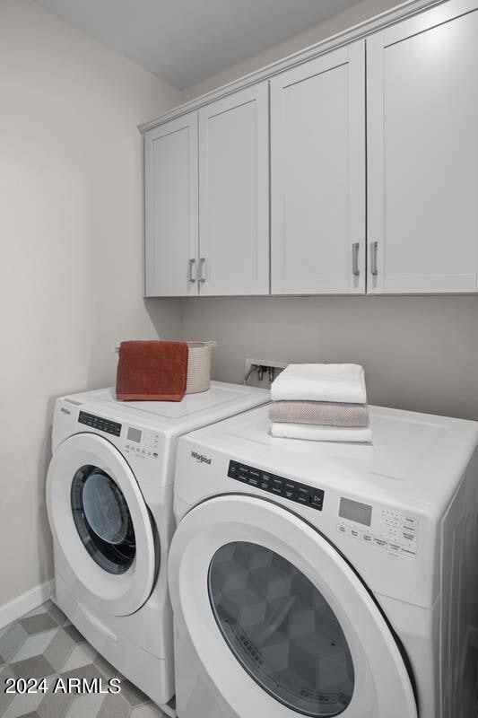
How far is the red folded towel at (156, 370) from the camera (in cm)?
176.4
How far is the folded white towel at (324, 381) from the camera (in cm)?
130.0
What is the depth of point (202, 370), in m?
1.870
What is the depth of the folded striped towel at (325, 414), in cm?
124.8
